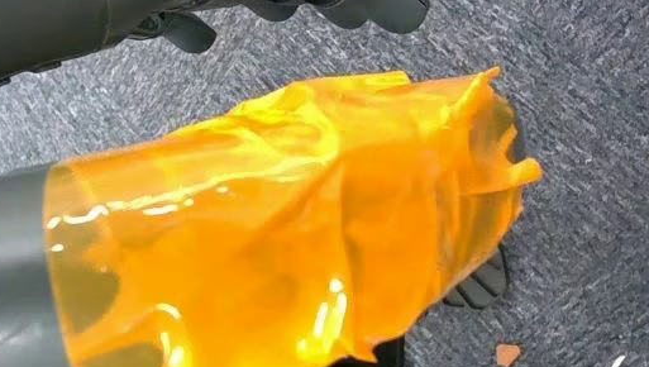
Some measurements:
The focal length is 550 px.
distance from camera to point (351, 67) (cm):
69.1
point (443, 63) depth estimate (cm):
63.8
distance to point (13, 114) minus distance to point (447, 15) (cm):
37.6
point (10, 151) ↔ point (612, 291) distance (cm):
102.3
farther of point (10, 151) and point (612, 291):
point (10, 151)
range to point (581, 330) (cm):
59.6
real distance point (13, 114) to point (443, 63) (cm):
82.8
